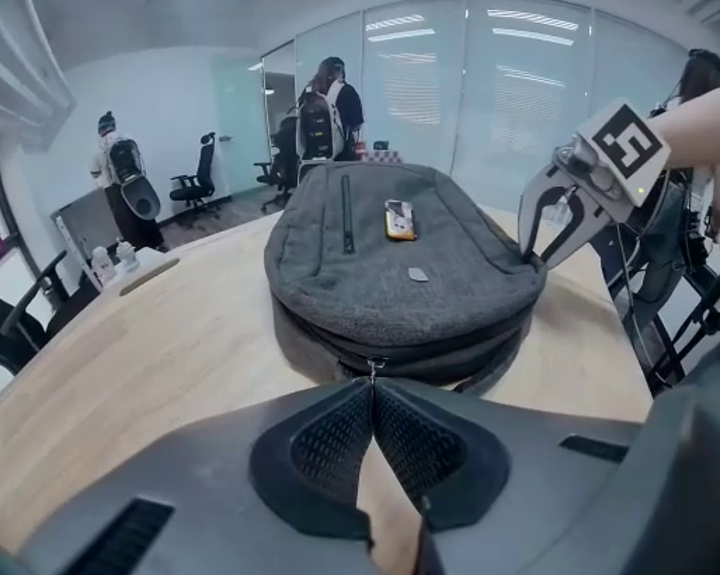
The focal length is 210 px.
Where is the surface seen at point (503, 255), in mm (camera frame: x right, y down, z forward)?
(167, -36, 217)

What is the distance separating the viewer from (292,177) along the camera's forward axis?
2300 mm

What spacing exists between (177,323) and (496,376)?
0.331 m

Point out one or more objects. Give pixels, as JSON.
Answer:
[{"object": "grey bag", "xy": [399, 253]}, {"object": "wooden table", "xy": [153, 338]}]

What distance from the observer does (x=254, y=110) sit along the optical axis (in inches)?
100.05

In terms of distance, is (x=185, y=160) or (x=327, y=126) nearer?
(x=327, y=126)

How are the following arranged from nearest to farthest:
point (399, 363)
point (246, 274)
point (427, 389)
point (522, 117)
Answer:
point (427, 389), point (399, 363), point (246, 274), point (522, 117)

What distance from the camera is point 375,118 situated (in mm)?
1906

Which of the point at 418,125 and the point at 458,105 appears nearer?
the point at 458,105

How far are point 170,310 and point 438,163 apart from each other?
2307mm

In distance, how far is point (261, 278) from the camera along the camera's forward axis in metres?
0.268

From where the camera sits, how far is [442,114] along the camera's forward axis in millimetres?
1541

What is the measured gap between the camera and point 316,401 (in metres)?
0.079

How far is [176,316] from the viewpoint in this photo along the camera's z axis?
211 mm

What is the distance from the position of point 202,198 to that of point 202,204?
0.298 ft

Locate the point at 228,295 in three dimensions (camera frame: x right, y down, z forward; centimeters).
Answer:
(-16.5, 1.1, 24.2)

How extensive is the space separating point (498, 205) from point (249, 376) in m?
2.295

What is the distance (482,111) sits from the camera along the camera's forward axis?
1.340 meters
